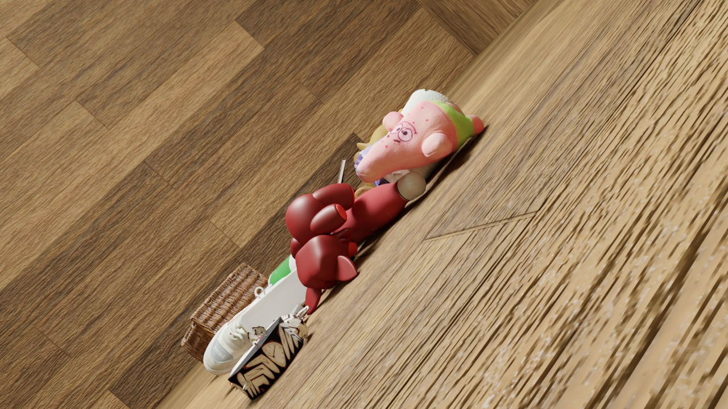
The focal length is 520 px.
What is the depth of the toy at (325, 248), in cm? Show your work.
Edges: (295, 199), (314, 311)
Physical size parallel to the image plane ≈ 20.0 cm
Size in the image = √((314 − 295)² + (311 − 199)²) = 114 px
Distance = focal length × physical size / size in the image = 520 × 20.0 / 114 = 91.2 cm
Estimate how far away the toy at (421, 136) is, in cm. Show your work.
Edges: (357, 167), (483, 125)
Physical size parallel to the image plane ≈ 22.8 cm
Size in the image = √((483 − 357)² + (167 − 125)²) = 133 px
Distance = focal length × physical size / size in the image = 520 × 22.8 / 133 = 89.1 cm
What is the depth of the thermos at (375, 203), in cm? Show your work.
Edges: (337, 232), (422, 175)
Physical size parallel to the image plane ≈ 18.5 cm
Size in the image = √((422 − 337)² + (232 − 175)²) = 102 px
Distance = focal length × physical size / size in the image = 520 × 18.5 / 102 = 94.3 cm
